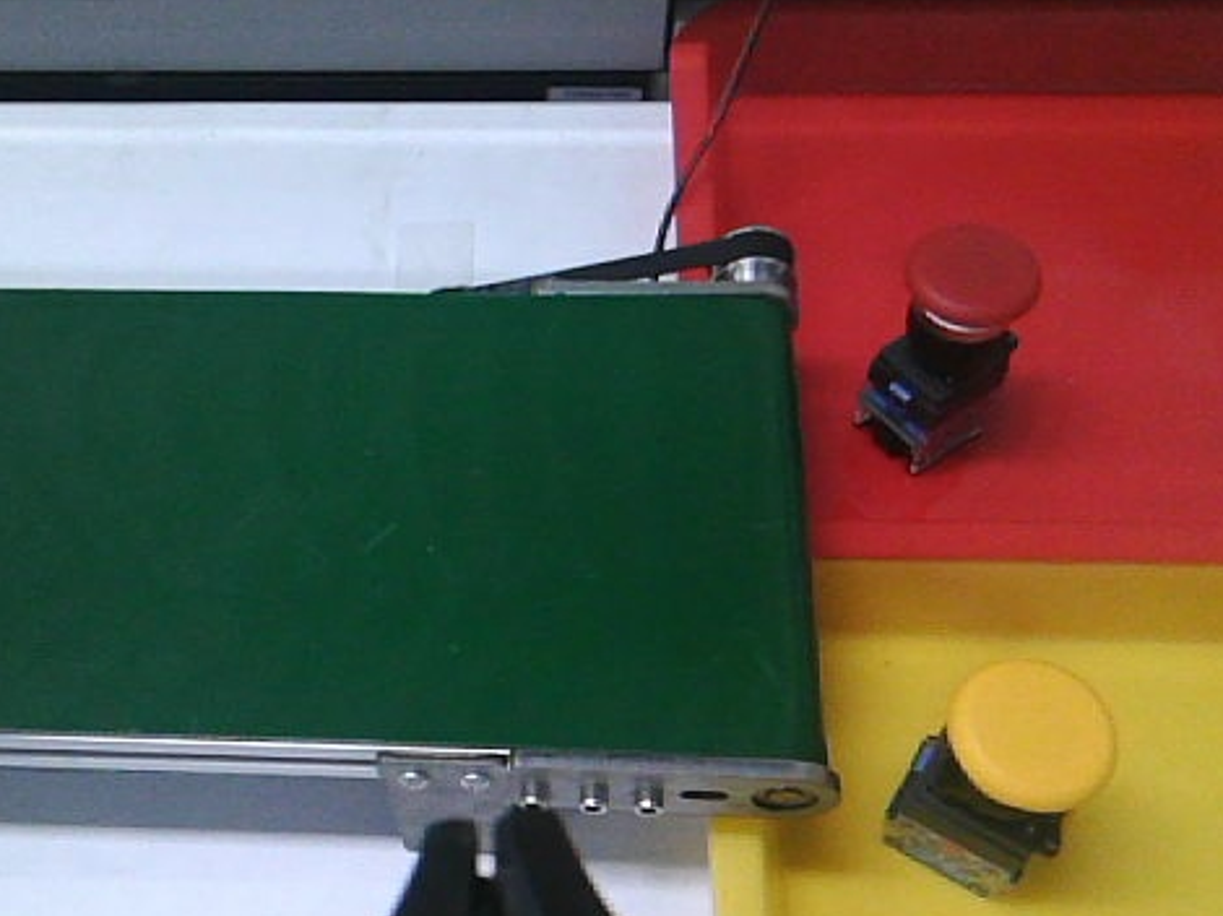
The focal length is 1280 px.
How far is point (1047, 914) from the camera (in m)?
0.356
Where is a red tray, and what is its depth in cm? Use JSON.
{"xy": [1133, 131], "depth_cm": 50.4}
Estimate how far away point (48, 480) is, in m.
0.363
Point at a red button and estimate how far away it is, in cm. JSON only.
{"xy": [971, 274], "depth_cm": 37.2}
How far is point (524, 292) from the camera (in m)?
0.391
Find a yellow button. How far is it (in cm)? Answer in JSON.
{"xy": [1029, 729], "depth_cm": 30.3}
